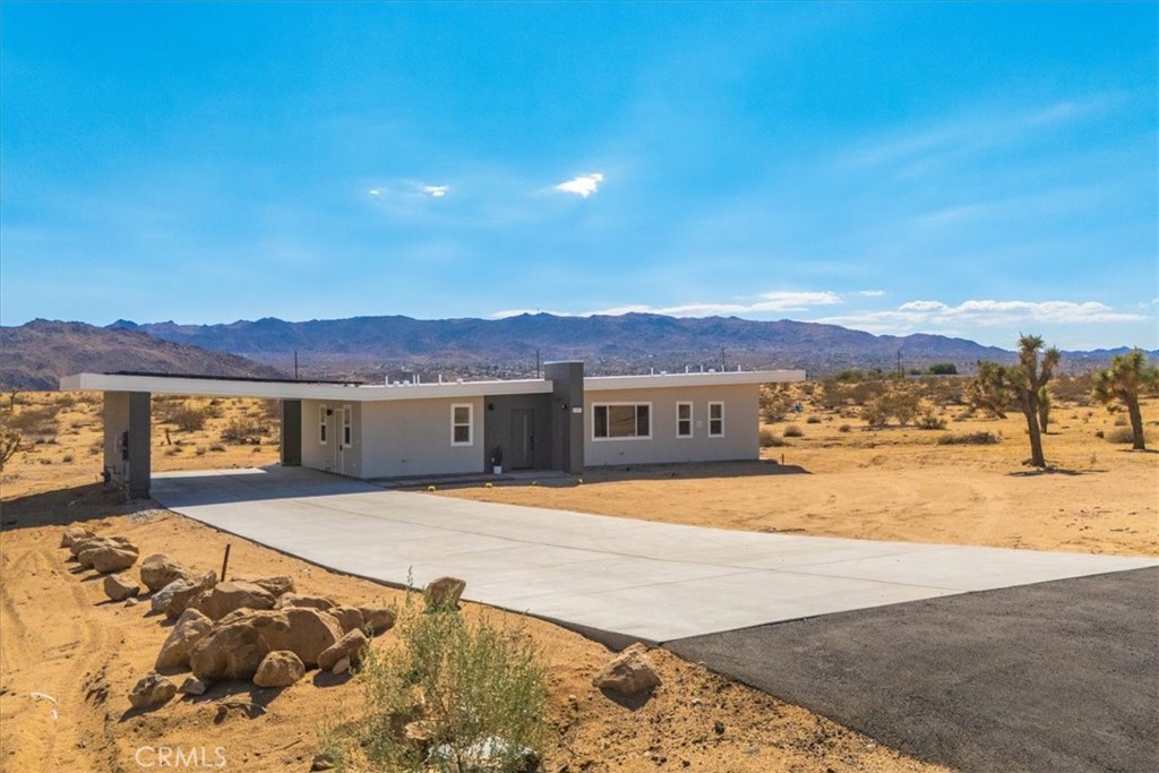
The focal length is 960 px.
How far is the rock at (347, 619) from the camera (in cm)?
892.2
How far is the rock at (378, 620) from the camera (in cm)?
921.1
